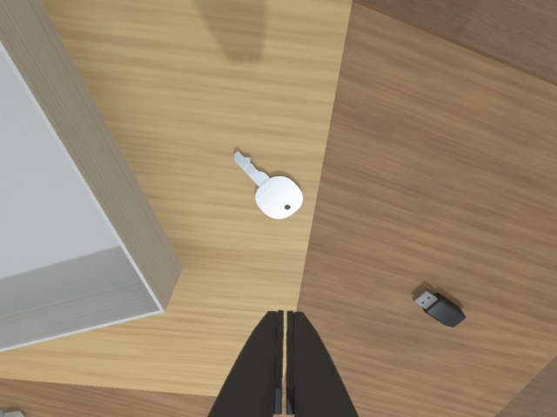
The estimated depth of the plug located at (x=439, y=307) from the camera is 24.9 cm.
The key located at (x=271, y=189) lies at a distance from the plug located at (x=439, y=307) of about 14.6 cm.
The surface at (x=221, y=49) lies at roughly 18.2 cm from the camera.
A straight line from the surface at (x=134, y=358) to the surface at (x=355, y=234) would be 20.3 cm long.
Between the surface at (x=493, y=288) and the key located at (x=271, y=189), the more distant from the lens is the surface at (x=493, y=288).
The distance from the camera to the surface at (x=304, y=29) is 17.8 cm.
The distance between the camera and the surface at (x=426, y=162) comes out to 21.0 cm.
Comparing the surface at (x=355, y=234) with the surface at (x=134, y=358), the nearer to the camera is the surface at (x=355, y=234).
